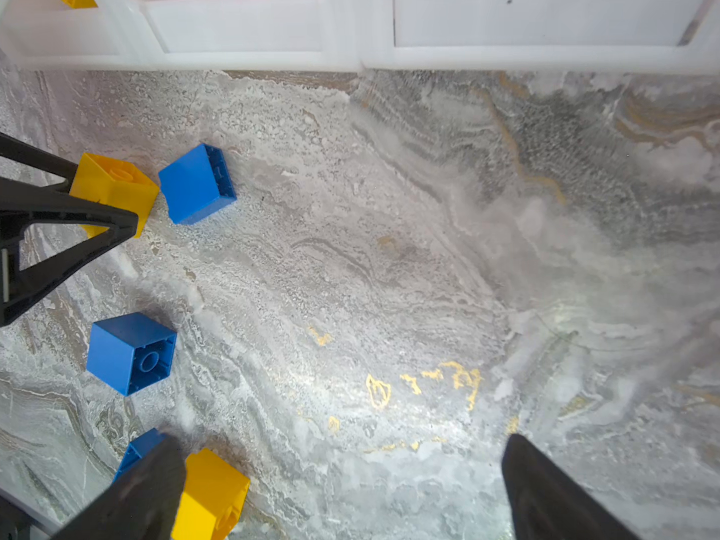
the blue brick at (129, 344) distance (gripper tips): 167 mm
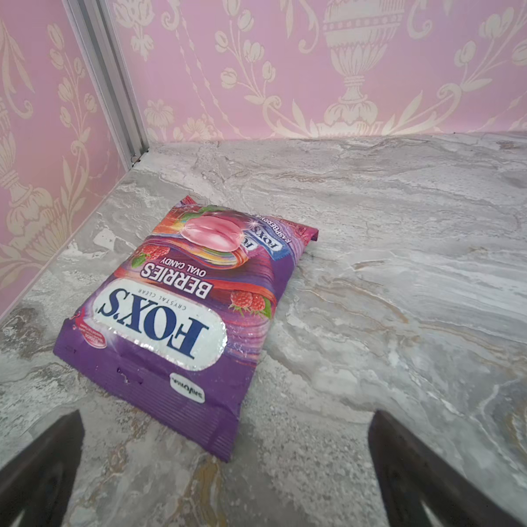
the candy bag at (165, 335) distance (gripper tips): 86 mm
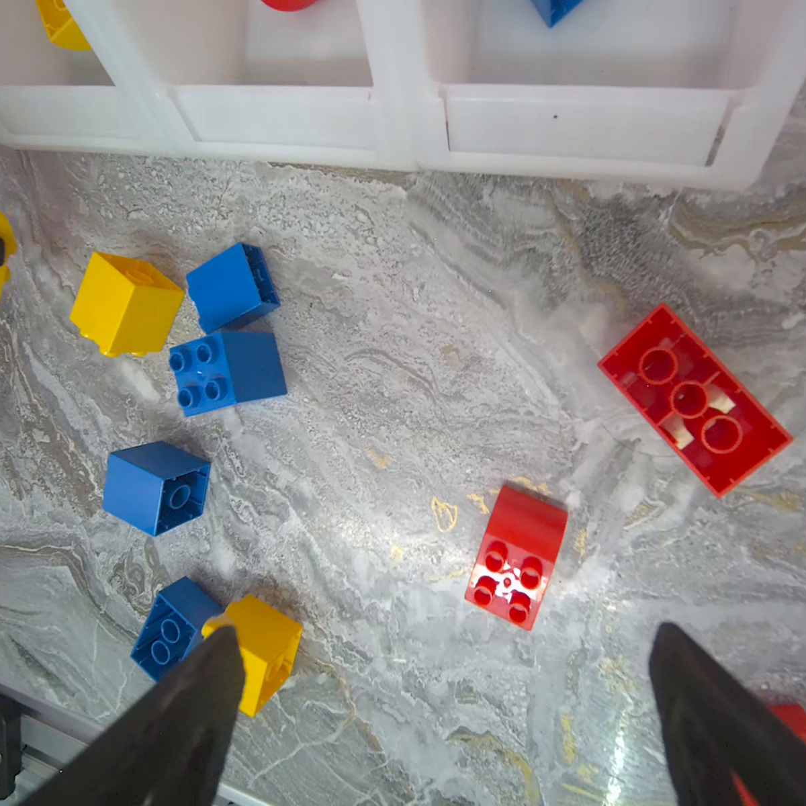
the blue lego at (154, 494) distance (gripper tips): 206 mm
